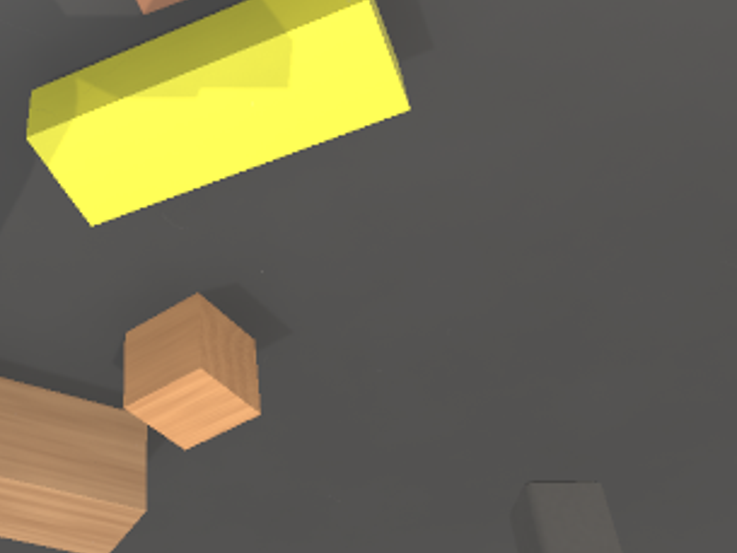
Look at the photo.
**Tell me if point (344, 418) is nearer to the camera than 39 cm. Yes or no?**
no

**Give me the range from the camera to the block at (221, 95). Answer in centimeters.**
33.9 cm

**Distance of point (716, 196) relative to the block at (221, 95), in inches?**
8.3 in

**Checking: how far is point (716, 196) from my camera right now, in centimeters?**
44.3 cm

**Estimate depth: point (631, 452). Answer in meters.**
0.575 m

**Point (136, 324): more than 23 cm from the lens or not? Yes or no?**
yes

